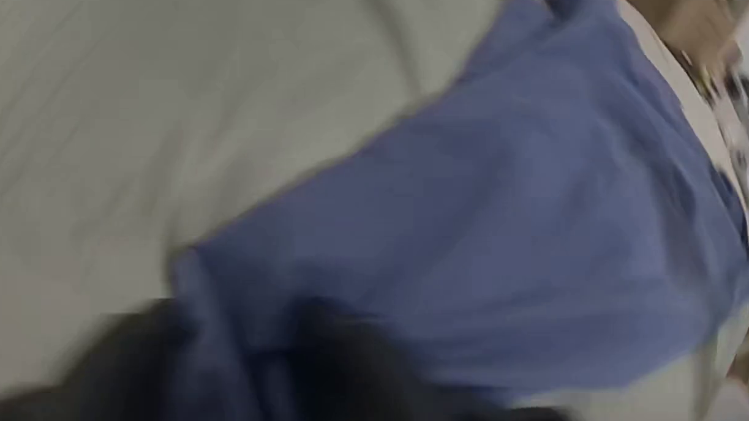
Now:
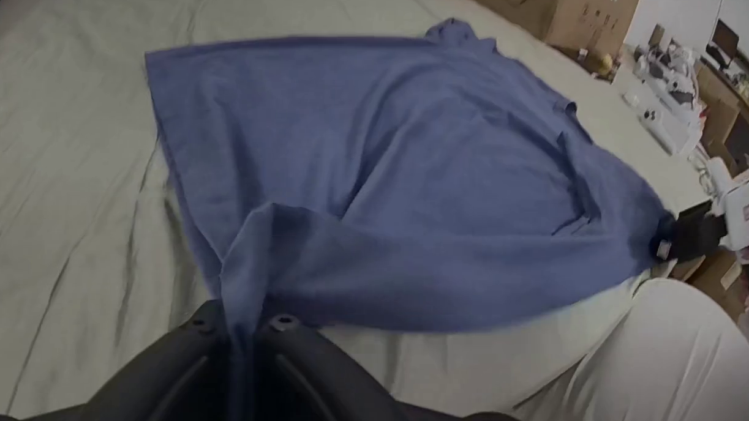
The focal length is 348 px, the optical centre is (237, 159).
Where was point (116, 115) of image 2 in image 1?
[132, 51]
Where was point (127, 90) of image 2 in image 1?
[158, 2]
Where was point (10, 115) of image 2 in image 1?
out of view
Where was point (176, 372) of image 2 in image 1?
on the gripper
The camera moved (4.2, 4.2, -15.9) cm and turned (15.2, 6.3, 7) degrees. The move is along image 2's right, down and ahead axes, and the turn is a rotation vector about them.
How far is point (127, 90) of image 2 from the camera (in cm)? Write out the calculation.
In image 1: (158, 2)
Lens distortion: too large to triangulate
Estimated depth ~ 37.8 cm
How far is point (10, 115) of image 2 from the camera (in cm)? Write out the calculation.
In image 1: out of view, so can't triangulate
Estimated depth ~ 34.8 cm
